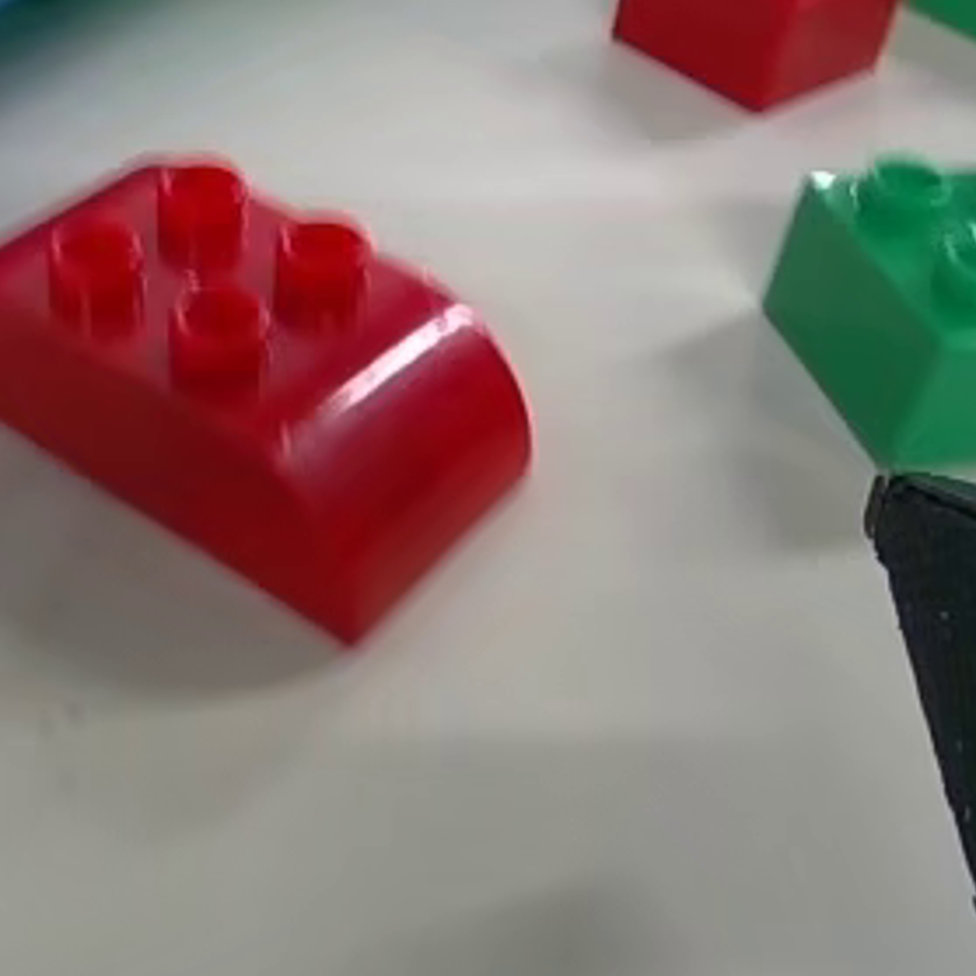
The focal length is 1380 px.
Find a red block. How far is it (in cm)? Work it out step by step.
Pixel: (271, 386)
Edges: (140, 507), (324, 218)
Size in pixels = √((324 − 140)² + (507 − 218)²) = 343 px
Actual size ≈ 3.4 cm
Depth = focal length × actual size / size in pixels = 1380 × 3.4 / 343 = 13.7 cm
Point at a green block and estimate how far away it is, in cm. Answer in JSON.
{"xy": [970, 316], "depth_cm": 14.1}
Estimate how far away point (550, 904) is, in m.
0.11
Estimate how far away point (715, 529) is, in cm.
14.2
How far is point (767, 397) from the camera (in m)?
0.16
